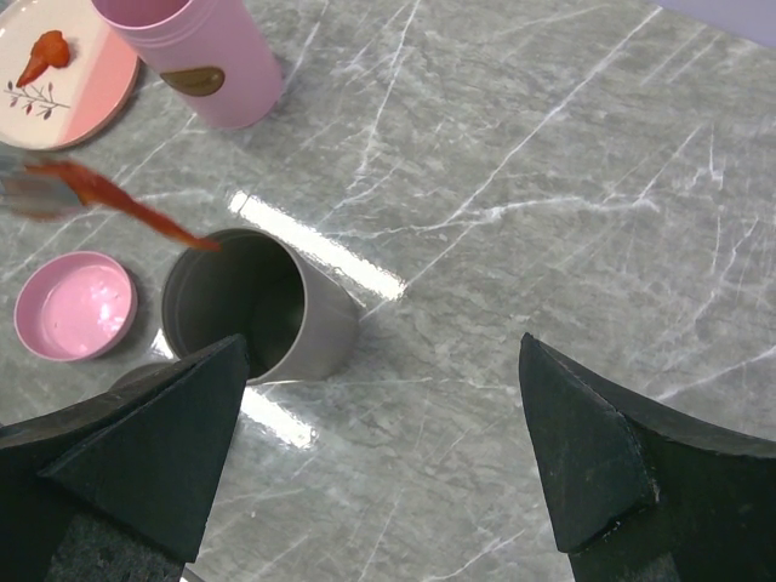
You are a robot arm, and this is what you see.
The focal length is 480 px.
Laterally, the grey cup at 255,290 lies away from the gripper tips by 13 cm left.
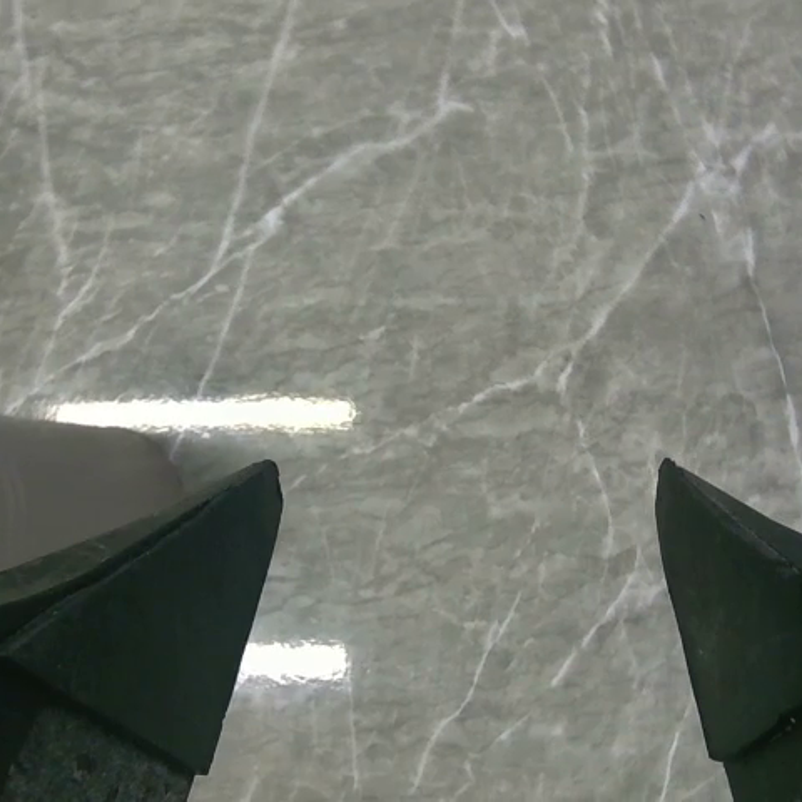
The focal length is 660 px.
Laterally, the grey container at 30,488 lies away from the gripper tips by 19 cm left.
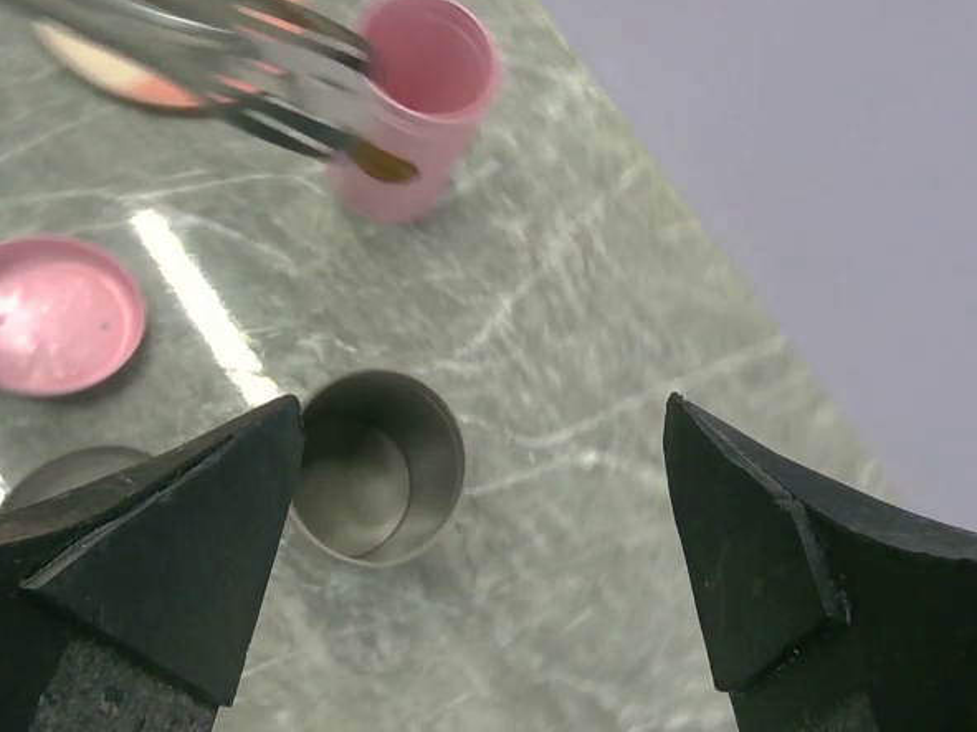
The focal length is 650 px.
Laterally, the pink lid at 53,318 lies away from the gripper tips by 30 cm left.
